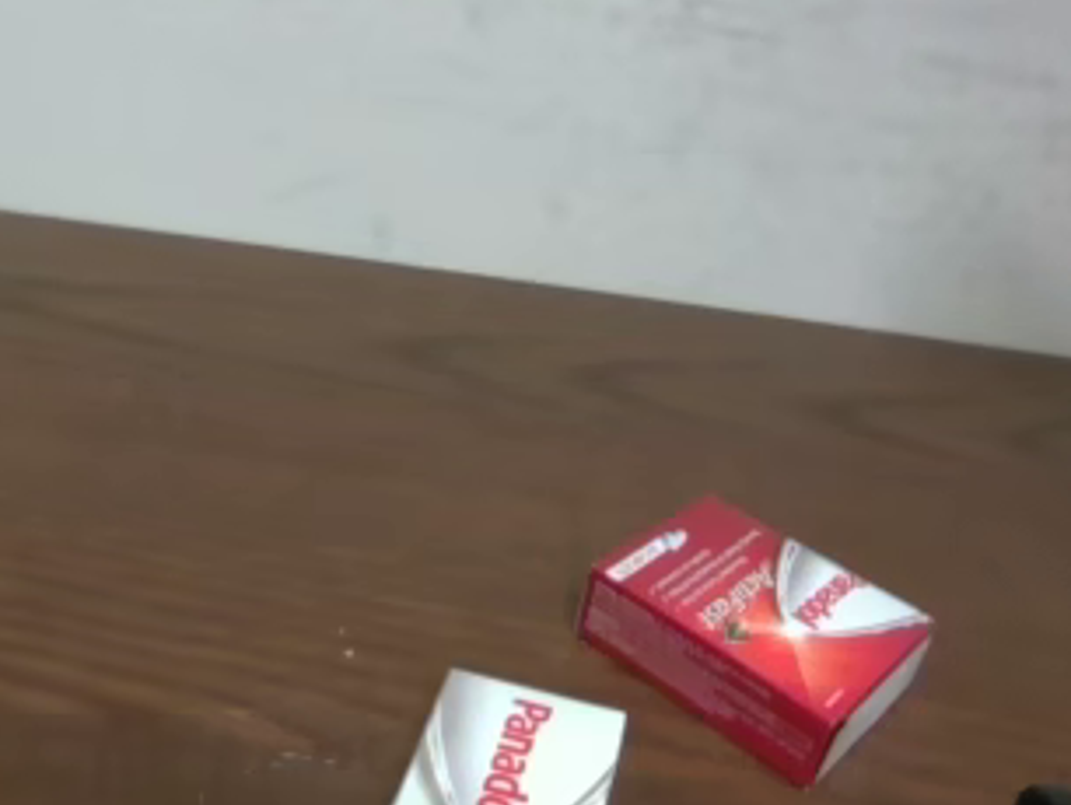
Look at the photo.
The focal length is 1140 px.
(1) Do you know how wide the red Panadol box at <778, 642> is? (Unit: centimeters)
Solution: 8.8
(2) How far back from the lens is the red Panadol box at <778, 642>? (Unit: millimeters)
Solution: 337
